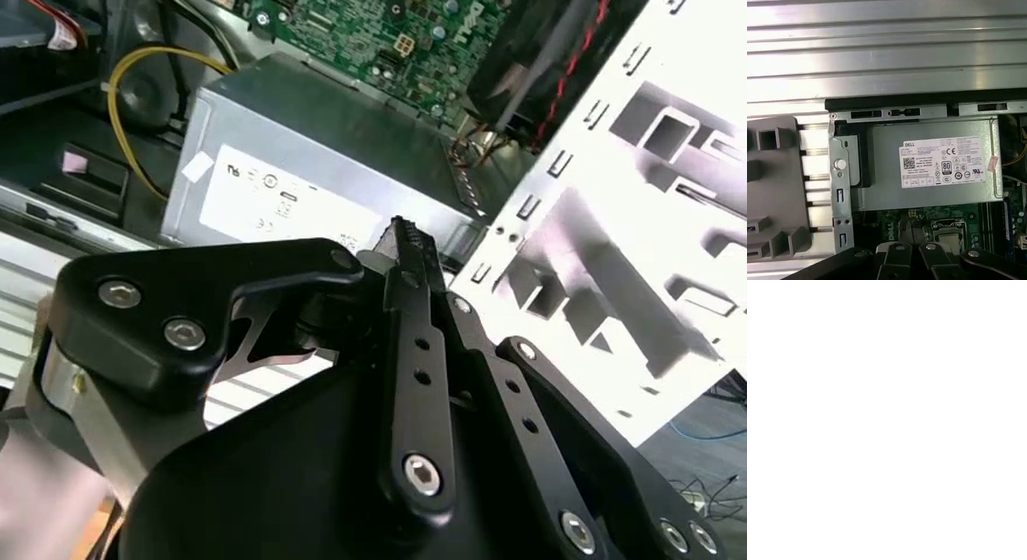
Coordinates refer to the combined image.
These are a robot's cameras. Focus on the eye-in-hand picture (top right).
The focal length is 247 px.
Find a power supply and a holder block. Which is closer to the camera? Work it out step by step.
Power supply: pixel (927, 169), depth ≈ 22.5 cm
Holder block: pixel (760, 194), depth ≈ 37.0 cm
Depths: 22.5 < 37.0
Closer: power supply
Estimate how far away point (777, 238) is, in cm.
34.1
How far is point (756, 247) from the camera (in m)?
0.35
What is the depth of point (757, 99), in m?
0.38
